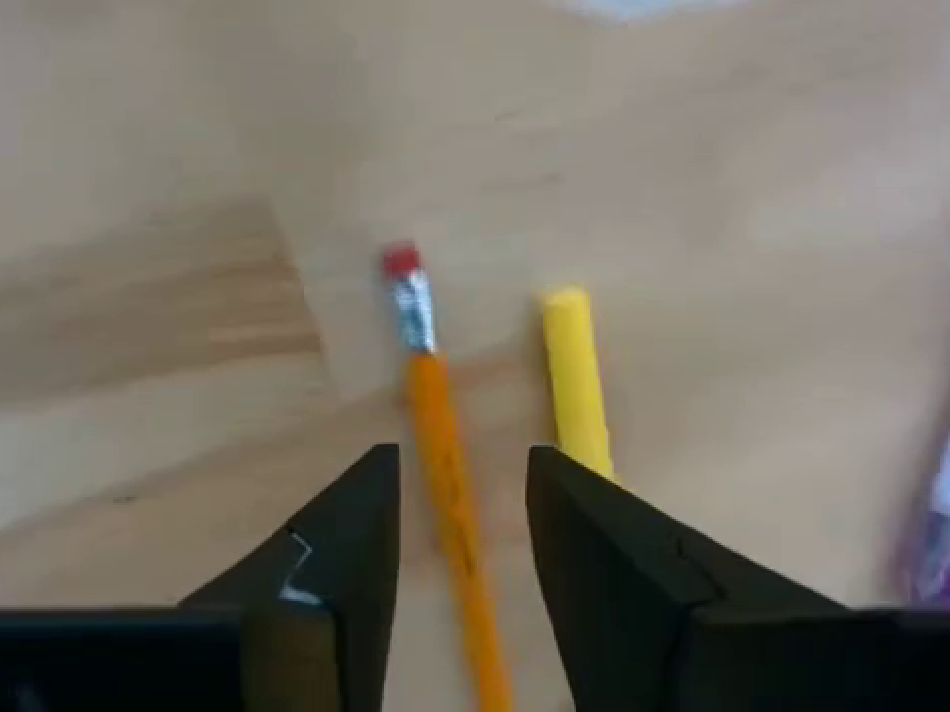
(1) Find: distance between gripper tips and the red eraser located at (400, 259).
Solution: Roughly 4 cm.
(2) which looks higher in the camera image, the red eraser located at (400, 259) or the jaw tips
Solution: The red eraser located at (400, 259).
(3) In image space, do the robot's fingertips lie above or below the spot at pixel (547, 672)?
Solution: Above.
